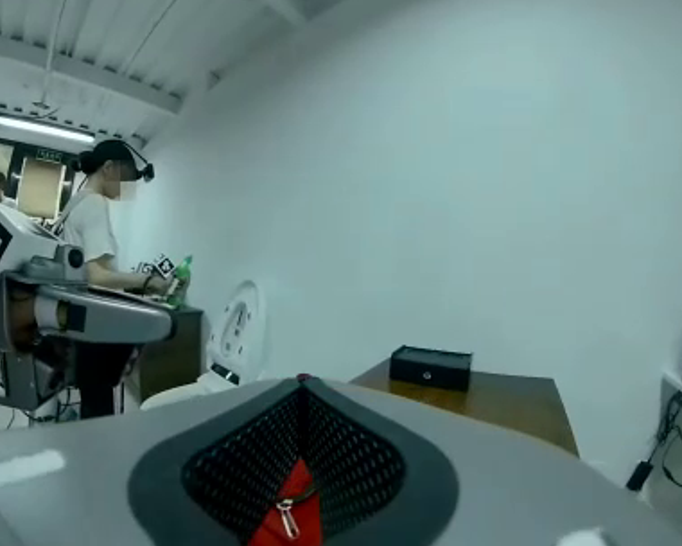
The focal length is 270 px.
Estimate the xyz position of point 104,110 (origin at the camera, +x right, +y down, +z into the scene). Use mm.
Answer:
(-2949, -2044, 2310)

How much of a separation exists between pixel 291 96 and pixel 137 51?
5.799 feet

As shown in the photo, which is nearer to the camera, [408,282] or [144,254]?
[408,282]

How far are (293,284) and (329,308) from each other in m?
0.241

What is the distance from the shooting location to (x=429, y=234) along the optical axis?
0.989 m

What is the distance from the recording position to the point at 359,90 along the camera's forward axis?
115.2 cm

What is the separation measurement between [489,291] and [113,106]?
4123 mm

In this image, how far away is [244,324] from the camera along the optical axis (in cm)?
136.9

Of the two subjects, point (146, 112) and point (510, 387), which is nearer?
point (510, 387)

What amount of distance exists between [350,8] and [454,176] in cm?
126.5

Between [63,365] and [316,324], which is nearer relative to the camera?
[63,365]

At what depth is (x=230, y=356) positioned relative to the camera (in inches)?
52.92

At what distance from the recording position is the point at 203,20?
1.398m

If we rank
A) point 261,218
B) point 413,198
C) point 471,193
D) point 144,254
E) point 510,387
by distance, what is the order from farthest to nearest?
point 144,254
point 261,218
point 413,198
point 471,193
point 510,387

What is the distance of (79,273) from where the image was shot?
177 mm

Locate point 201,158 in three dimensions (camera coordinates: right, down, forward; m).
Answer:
(-1.137, -0.940, 1.933)

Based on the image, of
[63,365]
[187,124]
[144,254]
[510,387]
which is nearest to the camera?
[63,365]

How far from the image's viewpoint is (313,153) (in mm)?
1294

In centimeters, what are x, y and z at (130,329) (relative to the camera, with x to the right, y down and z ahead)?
(-14.9, 4.3, 15.9)

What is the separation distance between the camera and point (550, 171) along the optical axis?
767mm

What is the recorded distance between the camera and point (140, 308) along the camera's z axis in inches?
6.49

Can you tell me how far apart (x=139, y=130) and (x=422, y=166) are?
402.5cm

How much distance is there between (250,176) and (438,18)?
1.343 metres
